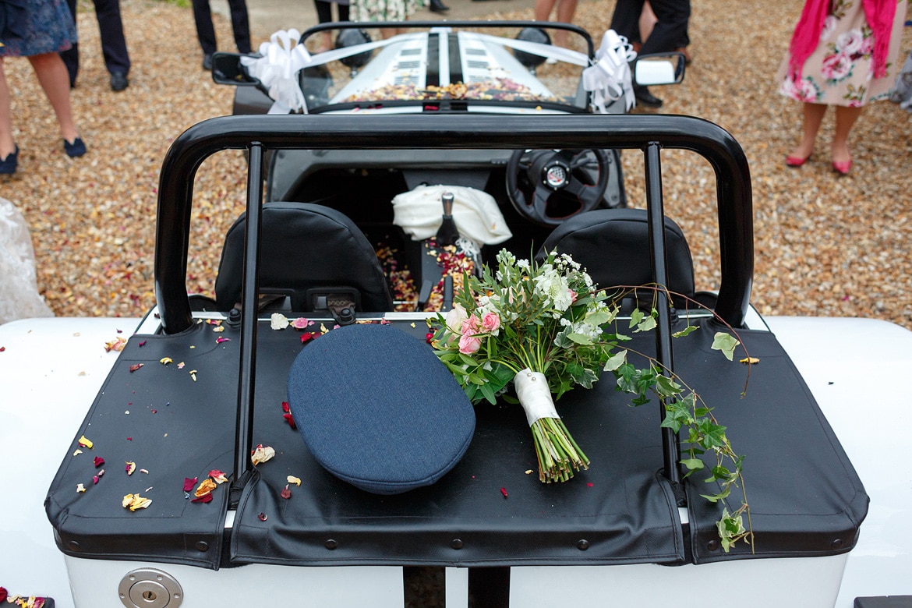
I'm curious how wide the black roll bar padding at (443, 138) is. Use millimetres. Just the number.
877
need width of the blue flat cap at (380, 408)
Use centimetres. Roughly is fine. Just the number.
27
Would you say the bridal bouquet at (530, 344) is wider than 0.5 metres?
No.
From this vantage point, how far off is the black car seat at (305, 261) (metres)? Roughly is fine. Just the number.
1.87
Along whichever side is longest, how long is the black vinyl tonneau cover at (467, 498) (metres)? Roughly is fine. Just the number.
1.11
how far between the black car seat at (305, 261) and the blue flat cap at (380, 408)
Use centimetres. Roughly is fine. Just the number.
55
